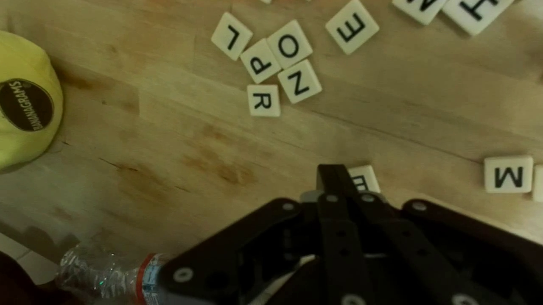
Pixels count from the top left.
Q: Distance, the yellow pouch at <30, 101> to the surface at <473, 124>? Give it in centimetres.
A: 28.0 cm
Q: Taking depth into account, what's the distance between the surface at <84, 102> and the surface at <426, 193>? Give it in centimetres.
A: 25.0 cm
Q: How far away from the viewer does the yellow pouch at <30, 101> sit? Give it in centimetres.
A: 22.3 cm
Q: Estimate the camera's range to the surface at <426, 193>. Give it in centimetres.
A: 17.3 cm
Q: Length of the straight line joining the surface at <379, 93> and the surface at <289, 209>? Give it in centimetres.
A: 8.2 cm
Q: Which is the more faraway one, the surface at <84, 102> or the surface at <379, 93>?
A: The surface at <84, 102>
